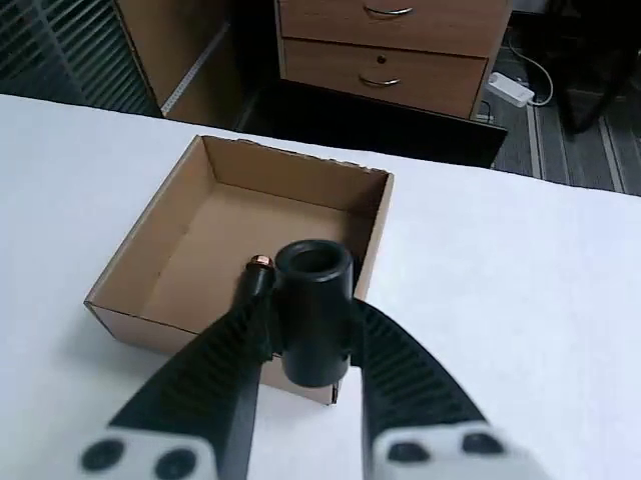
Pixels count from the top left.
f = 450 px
Judge whether the black sleeve at column 313, row 295 lies more than 0.09m away from the camera. Yes or no? -> Yes
Let me know the depth of the surface at column 388, row 326. -> 0.120m
What's the camera depth reading for the surface at column 401, row 264? -> 0.333m
